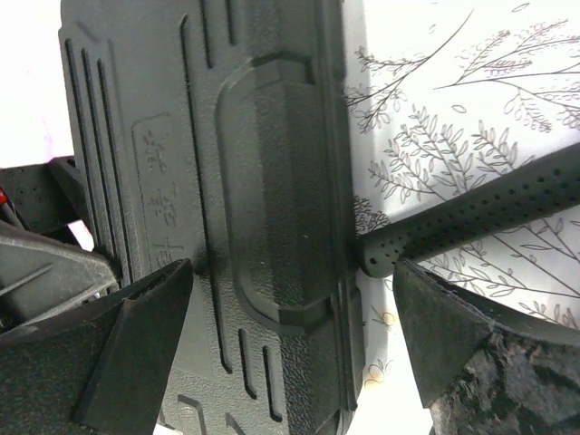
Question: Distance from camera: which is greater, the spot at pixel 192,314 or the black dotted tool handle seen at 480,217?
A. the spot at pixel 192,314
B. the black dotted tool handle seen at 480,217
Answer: A

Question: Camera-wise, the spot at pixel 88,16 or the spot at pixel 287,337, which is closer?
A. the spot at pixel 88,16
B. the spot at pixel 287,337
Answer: B

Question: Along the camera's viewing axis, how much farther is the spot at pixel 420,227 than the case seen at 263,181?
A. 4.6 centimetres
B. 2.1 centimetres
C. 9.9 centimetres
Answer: B

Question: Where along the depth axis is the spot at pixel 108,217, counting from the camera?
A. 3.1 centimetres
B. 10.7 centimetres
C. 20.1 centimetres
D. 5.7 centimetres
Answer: C

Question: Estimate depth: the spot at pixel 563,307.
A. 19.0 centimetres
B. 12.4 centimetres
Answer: B

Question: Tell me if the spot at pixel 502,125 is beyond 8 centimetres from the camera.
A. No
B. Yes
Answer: B

